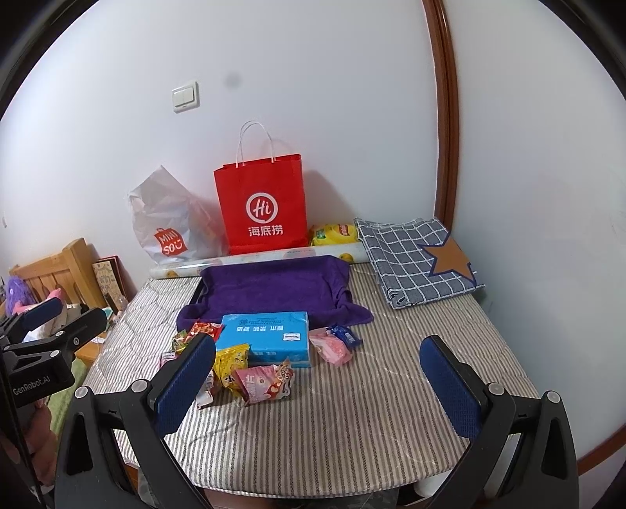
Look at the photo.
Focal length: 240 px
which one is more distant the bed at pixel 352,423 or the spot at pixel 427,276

the spot at pixel 427,276

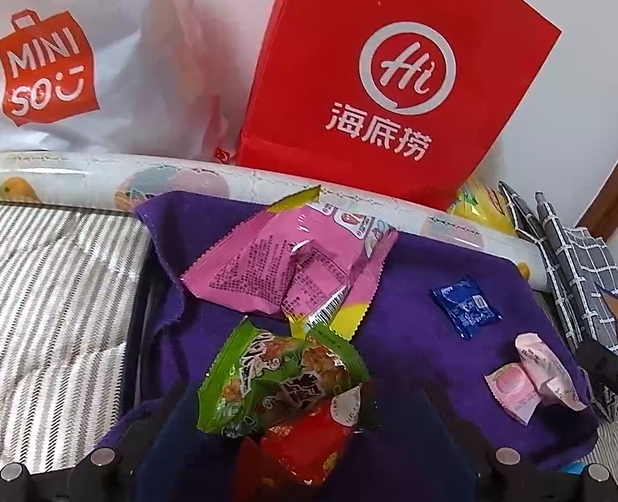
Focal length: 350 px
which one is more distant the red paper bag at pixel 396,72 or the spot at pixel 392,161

the spot at pixel 392,161

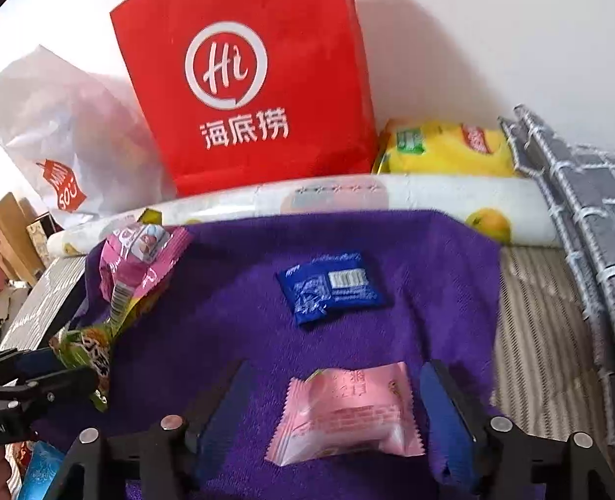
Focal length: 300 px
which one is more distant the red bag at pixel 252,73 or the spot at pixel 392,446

the red bag at pixel 252,73

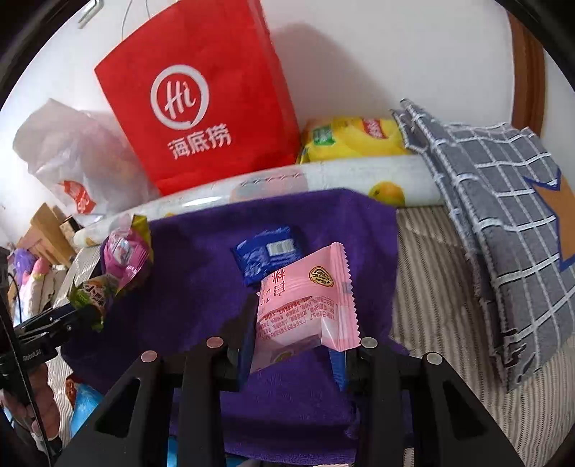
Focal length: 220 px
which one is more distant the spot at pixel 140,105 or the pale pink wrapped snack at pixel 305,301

the spot at pixel 140,105

